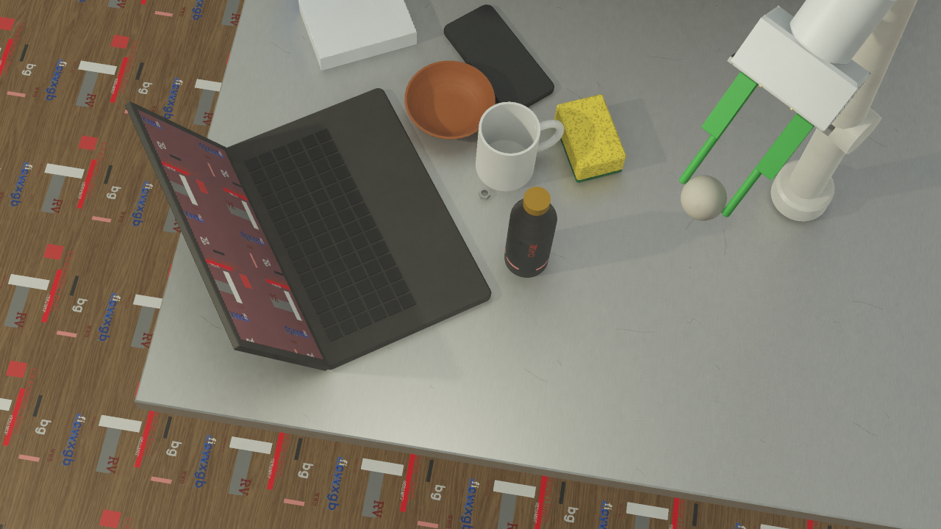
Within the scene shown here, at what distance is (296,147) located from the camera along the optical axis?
167.9 cm

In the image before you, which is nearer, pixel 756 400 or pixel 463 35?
pixel 756 400

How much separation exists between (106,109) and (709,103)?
1214 mm

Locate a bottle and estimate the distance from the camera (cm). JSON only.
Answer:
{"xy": [530, 234], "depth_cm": 152.8}

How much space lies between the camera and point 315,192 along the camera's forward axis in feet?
5.428

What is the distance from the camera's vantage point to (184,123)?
2.461 metres

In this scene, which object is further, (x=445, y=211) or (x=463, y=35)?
(x=463, y=35)

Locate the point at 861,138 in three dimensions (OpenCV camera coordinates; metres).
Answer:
(0.437, -0.141, 1.509)

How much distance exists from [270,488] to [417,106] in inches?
30.90

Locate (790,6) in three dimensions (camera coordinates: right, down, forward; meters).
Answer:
(0.429, -0.345, 1.809)

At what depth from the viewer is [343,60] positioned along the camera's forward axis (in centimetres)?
173.6

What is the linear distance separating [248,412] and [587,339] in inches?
15.95

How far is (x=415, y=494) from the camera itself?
219.8 cm

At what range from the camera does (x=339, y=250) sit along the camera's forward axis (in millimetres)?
1624

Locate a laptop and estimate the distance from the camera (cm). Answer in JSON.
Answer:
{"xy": [315, 231], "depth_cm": 163.3}

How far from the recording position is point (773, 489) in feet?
5.045

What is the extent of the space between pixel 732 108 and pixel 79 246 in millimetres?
1464

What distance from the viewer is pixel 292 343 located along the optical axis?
1506 millimetres

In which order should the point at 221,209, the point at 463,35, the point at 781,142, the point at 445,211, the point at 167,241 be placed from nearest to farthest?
the point at 781,142 < the point at 221,209 < the point at 445,211 < the point at 463,35 < the point at 167,241
